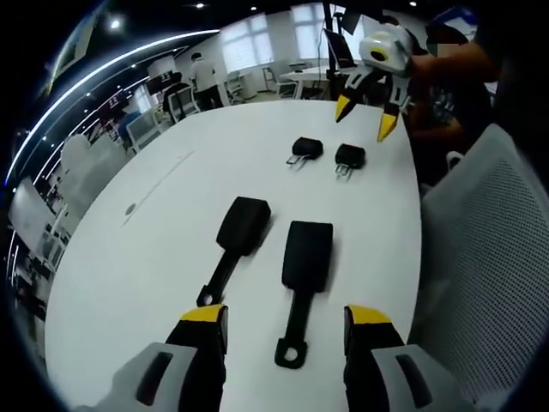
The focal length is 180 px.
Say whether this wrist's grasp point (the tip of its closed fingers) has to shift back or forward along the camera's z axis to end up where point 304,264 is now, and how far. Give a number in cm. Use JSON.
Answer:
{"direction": "forward", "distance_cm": 5.9}

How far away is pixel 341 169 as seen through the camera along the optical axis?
0.963 feet

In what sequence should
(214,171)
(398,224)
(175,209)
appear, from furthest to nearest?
(214,171) → (175,209) → (398,224)

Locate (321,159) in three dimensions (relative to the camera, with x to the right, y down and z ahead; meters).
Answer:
(0.072, -0.110, 0.321)

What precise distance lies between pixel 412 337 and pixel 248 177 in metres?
0.351

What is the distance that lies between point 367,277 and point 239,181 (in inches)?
10.11

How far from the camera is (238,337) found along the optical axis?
160 mm

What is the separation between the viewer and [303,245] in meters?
0.185

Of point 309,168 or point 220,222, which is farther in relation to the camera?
point 309,168

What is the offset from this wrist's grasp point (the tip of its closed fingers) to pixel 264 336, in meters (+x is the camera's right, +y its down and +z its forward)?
(-0.022, 0.063, 0.044)

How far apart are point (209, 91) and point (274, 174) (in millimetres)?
3204

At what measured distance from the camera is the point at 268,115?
20.61 inches

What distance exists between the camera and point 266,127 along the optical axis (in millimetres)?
456

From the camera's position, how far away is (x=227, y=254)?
218 millimetres

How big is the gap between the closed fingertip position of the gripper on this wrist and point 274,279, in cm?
8.4

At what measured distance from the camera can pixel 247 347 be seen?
15.3cm

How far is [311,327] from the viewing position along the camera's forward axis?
0.158 m

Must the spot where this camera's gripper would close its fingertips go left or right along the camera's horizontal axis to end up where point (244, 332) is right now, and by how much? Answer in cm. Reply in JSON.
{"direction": "left", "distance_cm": 4.4}

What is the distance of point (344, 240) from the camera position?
0.213 meters

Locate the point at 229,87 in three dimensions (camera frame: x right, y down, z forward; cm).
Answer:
(-112.2, -277.2, 299.0)

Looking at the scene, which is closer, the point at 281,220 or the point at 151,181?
the point at 281,220

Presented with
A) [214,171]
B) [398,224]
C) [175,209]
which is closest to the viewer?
[398,224]

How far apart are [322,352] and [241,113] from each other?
2.364 ft

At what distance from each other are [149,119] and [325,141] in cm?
269.4

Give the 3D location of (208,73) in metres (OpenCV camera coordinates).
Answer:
(-1.262, -2.455, 2.154)

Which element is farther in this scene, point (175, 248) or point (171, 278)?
point (175, 248)

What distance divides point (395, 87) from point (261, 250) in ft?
1.027
